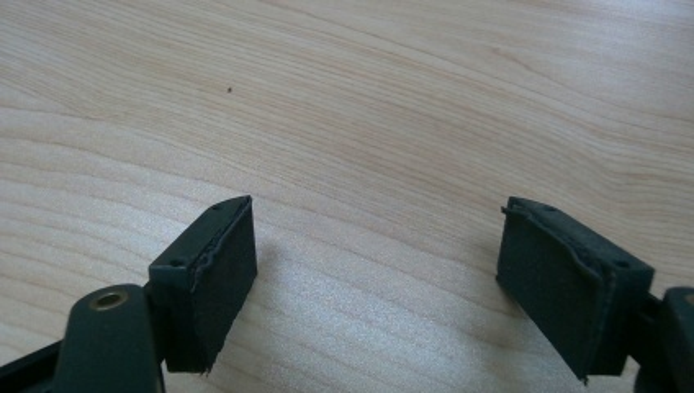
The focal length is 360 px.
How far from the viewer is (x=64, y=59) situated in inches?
5.85

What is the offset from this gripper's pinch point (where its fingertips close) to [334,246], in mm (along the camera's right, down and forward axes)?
(-12, 7, -3)

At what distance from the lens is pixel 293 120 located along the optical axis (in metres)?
0.133

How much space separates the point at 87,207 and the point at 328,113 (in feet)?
0.287

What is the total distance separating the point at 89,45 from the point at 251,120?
0.087 m

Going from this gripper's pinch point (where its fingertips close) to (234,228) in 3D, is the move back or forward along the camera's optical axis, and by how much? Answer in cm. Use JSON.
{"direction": "back", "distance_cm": 3.9}

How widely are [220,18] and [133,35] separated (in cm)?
3.8

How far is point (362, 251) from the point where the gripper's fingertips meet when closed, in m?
0.010

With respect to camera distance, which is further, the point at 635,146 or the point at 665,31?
the point at 665,31

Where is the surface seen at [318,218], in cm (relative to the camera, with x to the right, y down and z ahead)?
(-0.9, 0.7, 11.4)

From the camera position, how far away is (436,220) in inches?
4.49

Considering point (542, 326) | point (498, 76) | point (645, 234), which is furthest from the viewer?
point (498, 76)

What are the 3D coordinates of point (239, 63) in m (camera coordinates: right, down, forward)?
(-0.044, -0.056, 0.147)

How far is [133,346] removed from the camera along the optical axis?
4.8cm

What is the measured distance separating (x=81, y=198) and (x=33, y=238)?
1.7 cm

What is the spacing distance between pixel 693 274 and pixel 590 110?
0.065 meters

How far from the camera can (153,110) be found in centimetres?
13.5

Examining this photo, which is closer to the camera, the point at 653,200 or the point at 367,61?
the point at 653,200

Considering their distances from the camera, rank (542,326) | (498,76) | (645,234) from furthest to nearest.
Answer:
1. (498,76)
2. (645,234)
3. (542,326)

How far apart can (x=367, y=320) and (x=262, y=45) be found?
4.75 inches

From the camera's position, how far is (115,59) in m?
0.148

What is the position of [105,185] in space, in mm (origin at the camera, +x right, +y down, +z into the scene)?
(-81, -4, 119)

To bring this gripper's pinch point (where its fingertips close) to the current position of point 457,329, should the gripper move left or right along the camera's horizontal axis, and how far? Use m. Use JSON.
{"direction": "right", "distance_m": 0.022}

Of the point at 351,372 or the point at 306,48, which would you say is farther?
the point at 306,48

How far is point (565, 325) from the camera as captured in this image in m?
0.069

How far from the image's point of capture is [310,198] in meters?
0.117

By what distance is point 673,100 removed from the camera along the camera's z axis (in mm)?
138
